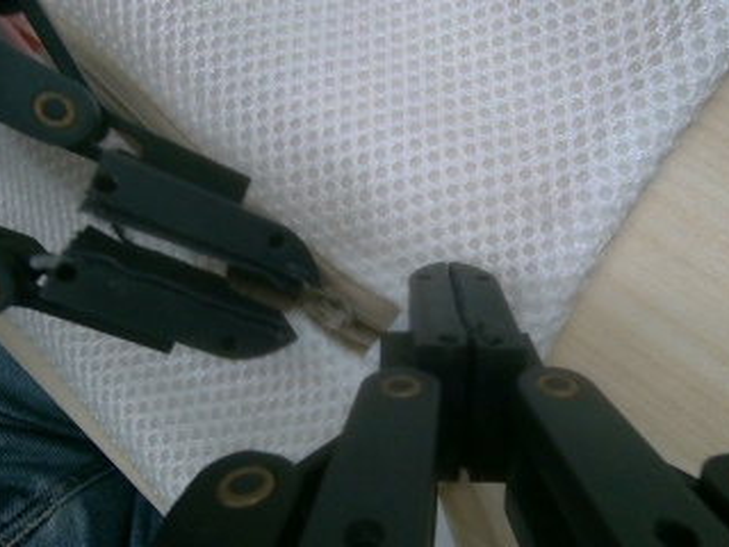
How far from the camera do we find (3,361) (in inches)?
9.74

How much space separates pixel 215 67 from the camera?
0.456 feet

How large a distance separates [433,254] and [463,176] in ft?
0.066

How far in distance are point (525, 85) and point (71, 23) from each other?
0.139 meters

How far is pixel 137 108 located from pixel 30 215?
0.159 ft

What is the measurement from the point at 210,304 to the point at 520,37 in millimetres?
92

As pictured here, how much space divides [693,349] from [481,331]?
0.060 metres

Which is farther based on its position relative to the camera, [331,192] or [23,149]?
[23,149]

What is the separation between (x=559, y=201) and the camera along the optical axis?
0.108m

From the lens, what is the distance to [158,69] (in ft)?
0.479

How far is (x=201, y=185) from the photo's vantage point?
0.316ft

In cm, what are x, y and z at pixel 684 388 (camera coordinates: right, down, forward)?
(6.9, 2.5, 10.1)

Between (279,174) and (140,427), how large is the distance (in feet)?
0.255

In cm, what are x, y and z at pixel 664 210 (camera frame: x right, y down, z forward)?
(6.6, -1.4, 10.3)

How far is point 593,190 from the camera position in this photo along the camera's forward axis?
10.6cm

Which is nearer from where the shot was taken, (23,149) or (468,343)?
(468,343)

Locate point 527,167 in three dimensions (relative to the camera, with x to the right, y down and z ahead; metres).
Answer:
(0.038, -0.024, 0.112)

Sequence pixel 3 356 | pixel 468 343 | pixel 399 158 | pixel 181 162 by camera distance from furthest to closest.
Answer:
pixel 3 356 > pixel 399 158 > pixel 181 162 > pixel 468 343

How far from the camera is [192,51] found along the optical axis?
0.142m

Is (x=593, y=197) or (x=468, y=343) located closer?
(x=468, y=343)

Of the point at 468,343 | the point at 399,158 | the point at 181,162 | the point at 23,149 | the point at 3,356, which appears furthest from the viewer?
the point at 3,356

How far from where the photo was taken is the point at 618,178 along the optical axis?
0.104 m

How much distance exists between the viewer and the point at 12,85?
0.087m
